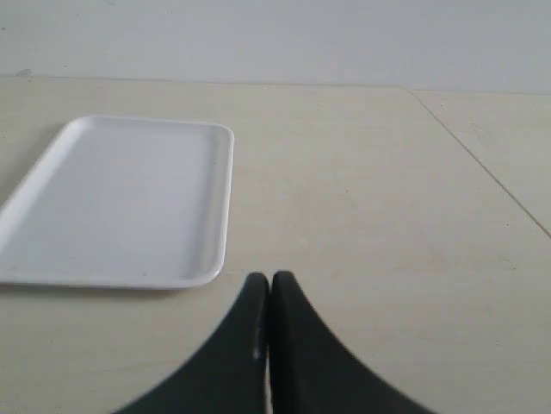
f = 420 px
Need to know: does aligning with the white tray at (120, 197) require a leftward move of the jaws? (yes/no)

Yes.

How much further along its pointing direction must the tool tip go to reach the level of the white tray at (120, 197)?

28.9 cm.

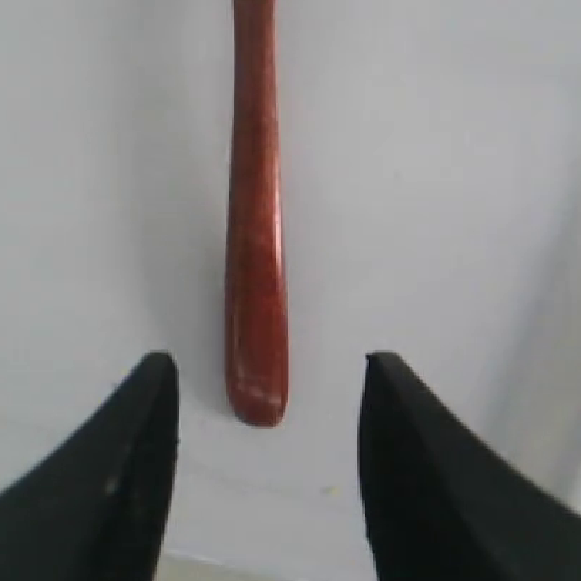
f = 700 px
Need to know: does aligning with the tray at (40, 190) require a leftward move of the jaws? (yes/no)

Yes.

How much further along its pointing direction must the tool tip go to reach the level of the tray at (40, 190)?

5.7 cm.

